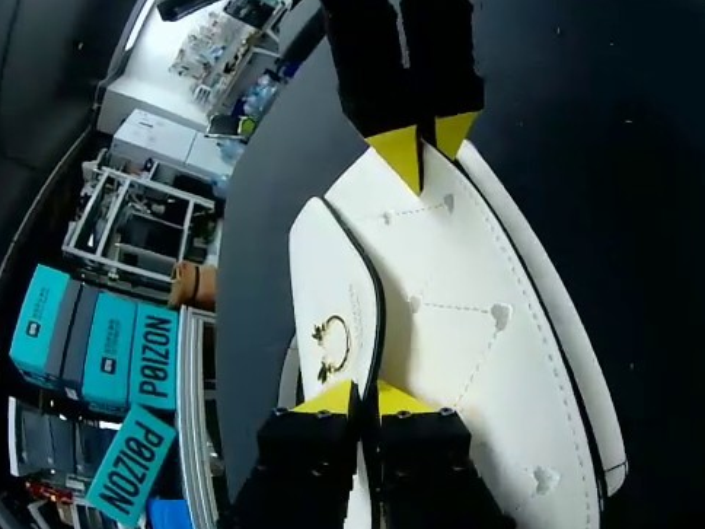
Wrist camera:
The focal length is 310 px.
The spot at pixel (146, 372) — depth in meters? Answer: 0.737 m
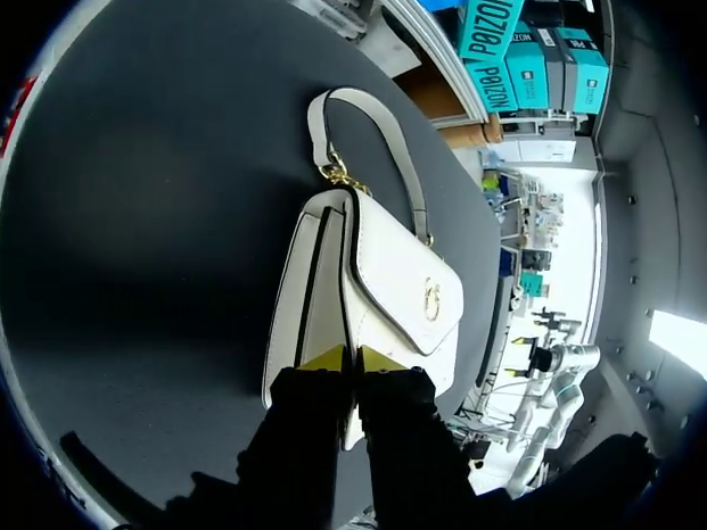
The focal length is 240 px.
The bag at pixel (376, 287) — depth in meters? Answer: 0.113 m
